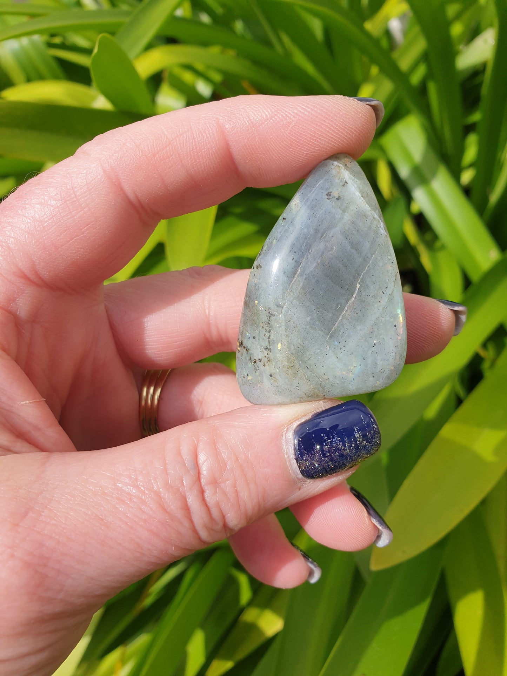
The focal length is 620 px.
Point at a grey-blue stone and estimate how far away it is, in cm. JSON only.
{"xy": [323, 296], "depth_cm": 9.2}
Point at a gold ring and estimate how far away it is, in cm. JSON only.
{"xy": [151, 400], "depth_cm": 13.1}
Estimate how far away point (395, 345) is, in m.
0.094
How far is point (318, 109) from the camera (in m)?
0.101
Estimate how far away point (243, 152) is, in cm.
10.7
